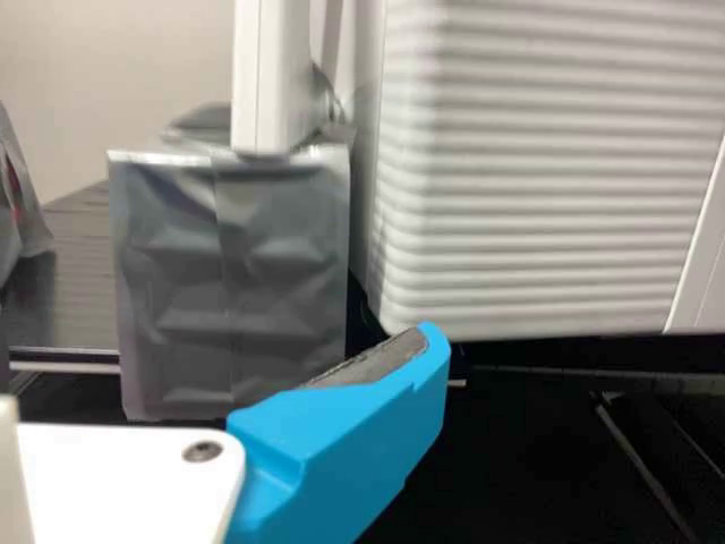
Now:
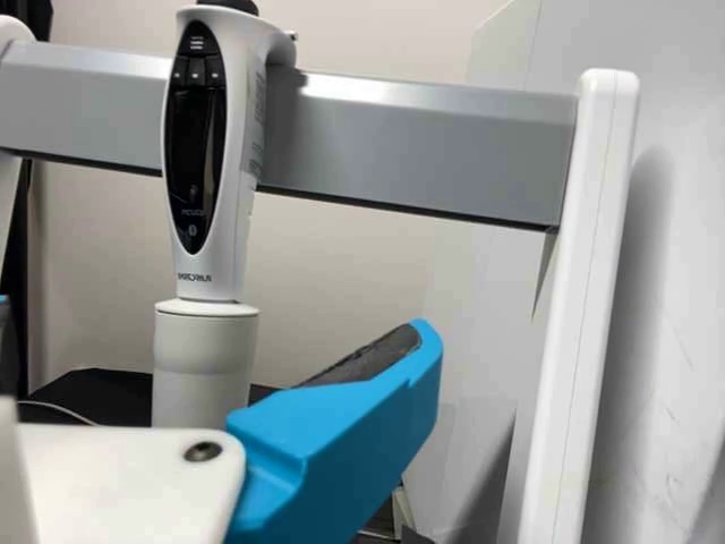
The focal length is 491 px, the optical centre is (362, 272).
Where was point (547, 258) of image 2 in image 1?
out of view
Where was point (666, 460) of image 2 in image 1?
out of view
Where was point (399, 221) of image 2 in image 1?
out of view
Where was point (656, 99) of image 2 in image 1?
out of view
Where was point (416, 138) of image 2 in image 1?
out of view
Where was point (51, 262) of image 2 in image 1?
out of view
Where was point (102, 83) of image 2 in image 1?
out of view
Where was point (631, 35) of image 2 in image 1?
out of view
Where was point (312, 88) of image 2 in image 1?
out of view
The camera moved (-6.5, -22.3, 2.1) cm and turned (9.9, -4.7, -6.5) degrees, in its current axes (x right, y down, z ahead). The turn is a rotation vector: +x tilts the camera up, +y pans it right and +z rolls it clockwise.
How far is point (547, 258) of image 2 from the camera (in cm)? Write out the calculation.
In image 1: out of view, so can't triangulate
Depth ≈ 18.7 cm
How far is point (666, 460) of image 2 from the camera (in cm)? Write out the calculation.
In image 1: out of view, so can't triangulate
Depth ≈ 17.4 cm
